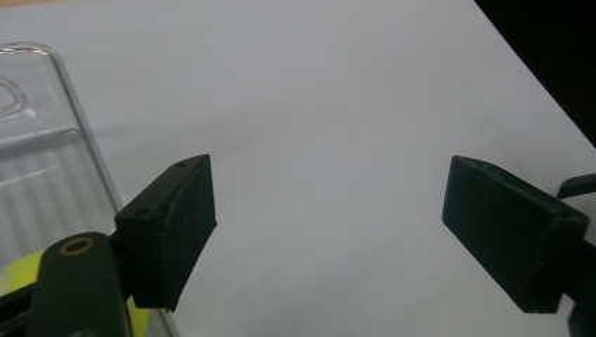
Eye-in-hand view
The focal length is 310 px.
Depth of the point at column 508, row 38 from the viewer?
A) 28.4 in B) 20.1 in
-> B
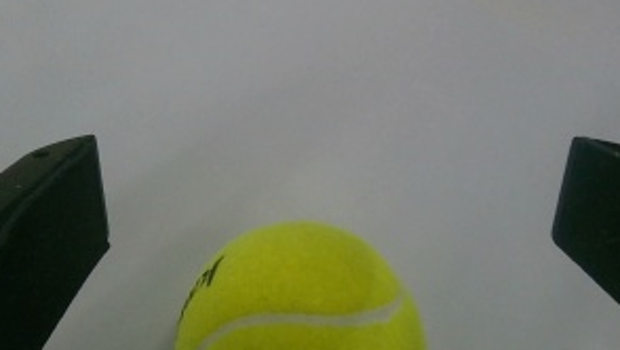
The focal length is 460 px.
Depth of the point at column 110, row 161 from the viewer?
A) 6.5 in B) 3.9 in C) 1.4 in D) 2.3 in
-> A
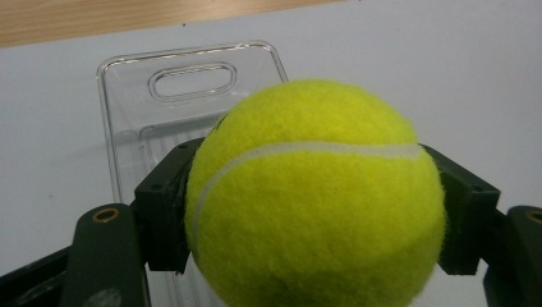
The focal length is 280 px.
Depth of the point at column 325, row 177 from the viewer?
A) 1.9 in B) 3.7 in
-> A
